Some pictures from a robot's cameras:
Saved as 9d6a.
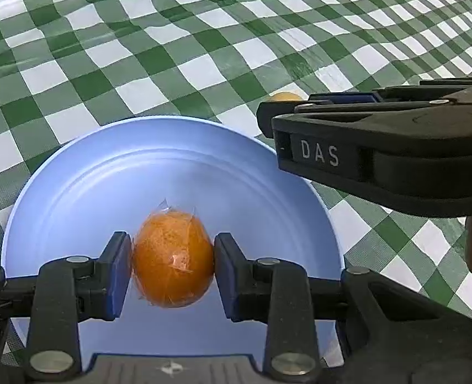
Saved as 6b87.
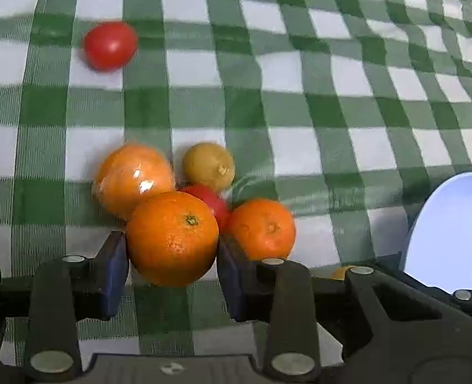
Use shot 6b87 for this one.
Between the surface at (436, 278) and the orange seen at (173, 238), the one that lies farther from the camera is the surface at (436, 278).
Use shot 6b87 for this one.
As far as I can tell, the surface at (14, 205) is 0.157 metres from the camera.
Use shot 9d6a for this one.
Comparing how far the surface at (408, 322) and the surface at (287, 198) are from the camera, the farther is the surface at (287, 198).
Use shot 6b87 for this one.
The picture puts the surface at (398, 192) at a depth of 0.225 metres.
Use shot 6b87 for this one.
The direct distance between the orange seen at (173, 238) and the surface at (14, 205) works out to 0.084 metres.
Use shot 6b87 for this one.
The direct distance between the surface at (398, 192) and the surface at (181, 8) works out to 0.179 metres.
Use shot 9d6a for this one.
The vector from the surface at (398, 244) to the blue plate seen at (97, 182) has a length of 0.197 metres.
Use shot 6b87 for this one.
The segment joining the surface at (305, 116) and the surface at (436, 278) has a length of 0.129 metres.
